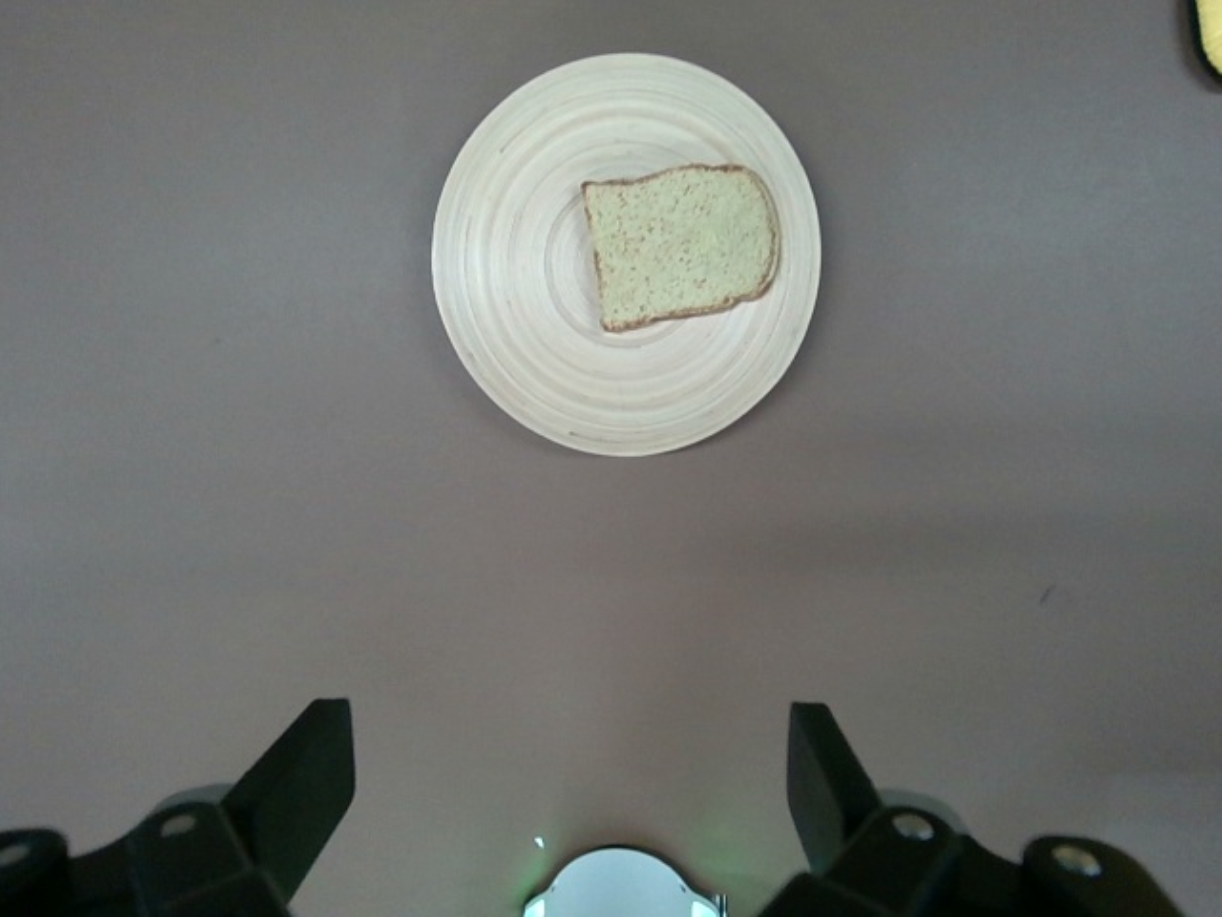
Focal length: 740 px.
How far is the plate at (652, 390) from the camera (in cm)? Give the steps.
True span ≈ 30.4 cm
Edge pixels: (487, 394), (767, 114)
Apparent span = √((767 - 487)² + (394 - 114)²) = 396 px
Distance from the camera = focal length · true span / apparent span = 740 · 30.4 / 396 = 56.8 cm
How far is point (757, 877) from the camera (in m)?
0.713
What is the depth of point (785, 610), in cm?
66.1
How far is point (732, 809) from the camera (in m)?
0.700
